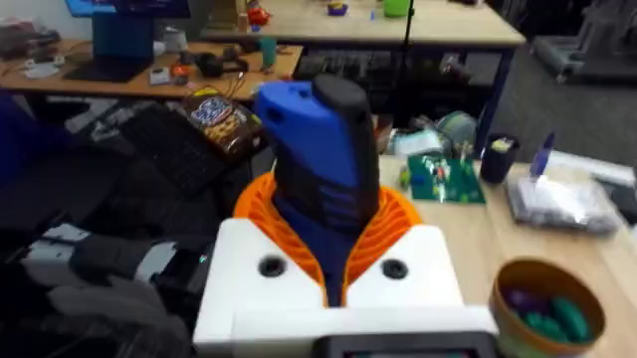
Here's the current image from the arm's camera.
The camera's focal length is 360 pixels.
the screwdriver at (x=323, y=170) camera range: 0.15 meters
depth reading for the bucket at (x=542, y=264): 0.55 meters
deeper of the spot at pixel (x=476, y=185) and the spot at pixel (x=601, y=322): The spot at pixel (x=476, y=185)
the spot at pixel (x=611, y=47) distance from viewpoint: 3.72 meters
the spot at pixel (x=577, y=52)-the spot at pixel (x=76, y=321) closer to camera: The spot at pixel (x=76, y=321)
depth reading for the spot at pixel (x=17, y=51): 1.82 meters
